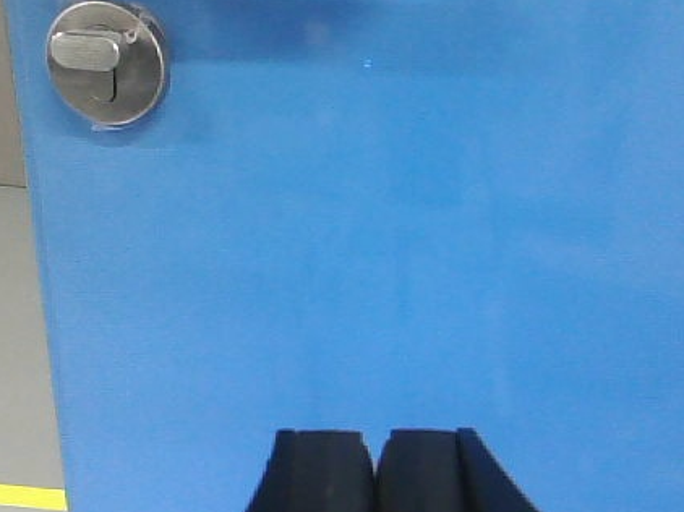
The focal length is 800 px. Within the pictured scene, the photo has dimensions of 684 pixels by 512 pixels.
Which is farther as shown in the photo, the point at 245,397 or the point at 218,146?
the point at 245,397

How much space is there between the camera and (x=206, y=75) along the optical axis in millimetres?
368

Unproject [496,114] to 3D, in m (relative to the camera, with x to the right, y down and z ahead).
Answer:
(0.071, -0.065, 0.369)

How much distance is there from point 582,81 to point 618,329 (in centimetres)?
13.2

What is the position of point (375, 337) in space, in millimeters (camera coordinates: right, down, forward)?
(17, 43, 418)

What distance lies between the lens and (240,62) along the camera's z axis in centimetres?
36.5

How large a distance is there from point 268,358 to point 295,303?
36mm

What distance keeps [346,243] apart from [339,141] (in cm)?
5.2

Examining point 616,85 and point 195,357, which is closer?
point 616,85

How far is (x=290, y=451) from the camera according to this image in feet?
0.346

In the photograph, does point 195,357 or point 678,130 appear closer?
point 678,130

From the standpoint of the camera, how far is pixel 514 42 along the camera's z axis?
357mm

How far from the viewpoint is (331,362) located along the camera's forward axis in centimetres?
42.5

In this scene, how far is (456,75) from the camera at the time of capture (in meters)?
0.363

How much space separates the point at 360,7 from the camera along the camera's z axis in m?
0.353

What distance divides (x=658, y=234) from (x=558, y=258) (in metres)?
0.049

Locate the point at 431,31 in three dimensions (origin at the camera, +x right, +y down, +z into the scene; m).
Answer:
(0.040, -0.099, 0.356)

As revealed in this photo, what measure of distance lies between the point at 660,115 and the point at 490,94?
79 mm

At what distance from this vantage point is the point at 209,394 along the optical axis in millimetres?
436

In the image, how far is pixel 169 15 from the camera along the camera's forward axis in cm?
35.8

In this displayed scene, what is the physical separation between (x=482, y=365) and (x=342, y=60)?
0.174 m
